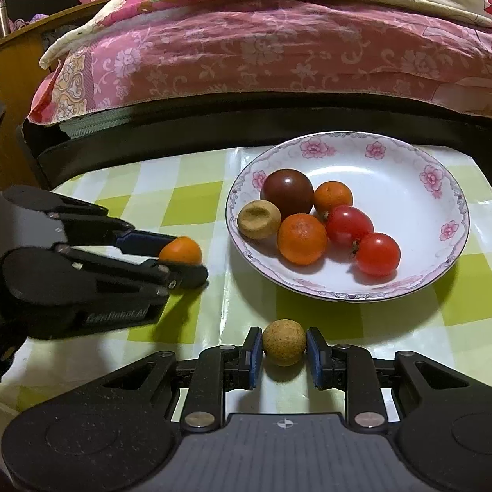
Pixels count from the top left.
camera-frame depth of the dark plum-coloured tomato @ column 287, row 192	201 millimetres
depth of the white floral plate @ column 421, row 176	225 millimetres
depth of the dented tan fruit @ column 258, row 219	187 millimetres
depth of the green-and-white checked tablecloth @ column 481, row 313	167 millimetres
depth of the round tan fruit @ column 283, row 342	135 millimetres
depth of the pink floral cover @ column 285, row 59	242 millimetres
